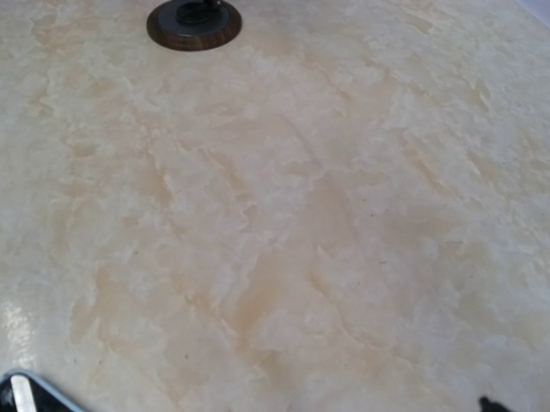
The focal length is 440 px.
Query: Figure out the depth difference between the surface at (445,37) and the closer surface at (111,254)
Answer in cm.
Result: 17.2 centimetres.
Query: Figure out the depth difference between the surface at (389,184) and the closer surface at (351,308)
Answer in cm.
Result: 5.7 centimetres.
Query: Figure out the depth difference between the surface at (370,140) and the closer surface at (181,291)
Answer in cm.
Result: 8.2 centimetres.
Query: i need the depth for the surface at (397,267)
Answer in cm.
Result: 28.1 centimetres.
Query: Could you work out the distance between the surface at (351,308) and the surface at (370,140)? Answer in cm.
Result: 14.4 centimetres.
